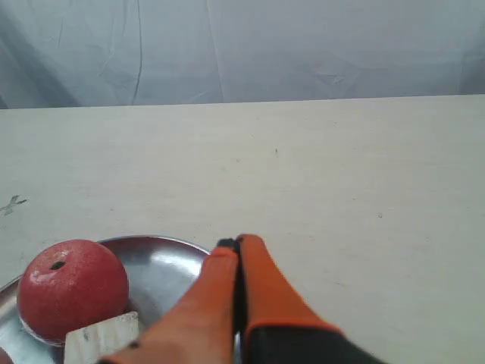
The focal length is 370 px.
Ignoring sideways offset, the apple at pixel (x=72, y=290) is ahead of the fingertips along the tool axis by 0.112m.
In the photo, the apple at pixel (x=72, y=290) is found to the left of the gripper.
